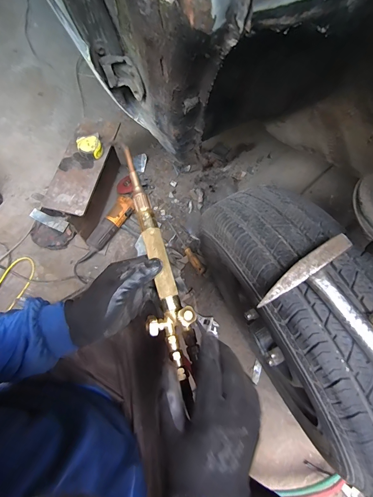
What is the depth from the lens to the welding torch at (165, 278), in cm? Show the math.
Edge pixels: (124, 147), (185, 379)
Real size across the view ≈ 33.8 cm
Apparent size = √((185 − 124)² + (379 − 147)²) = 240 px
Focal length ≈ 300 px
Depth = focal length × real size / apparent size = 300 × 33.8 / 240 = 42.2 cm
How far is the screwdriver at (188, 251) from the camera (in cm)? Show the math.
Edge pixels: (168, 219), (203, 274)
Real size across the view ≈ 21.5 cm
Apparent size = √((203 − 168)² + (274 − 219)²) = 65 px
Depth = focal length × real size / apparent size = 300 × 21.5 / 65 = 99.2 cm
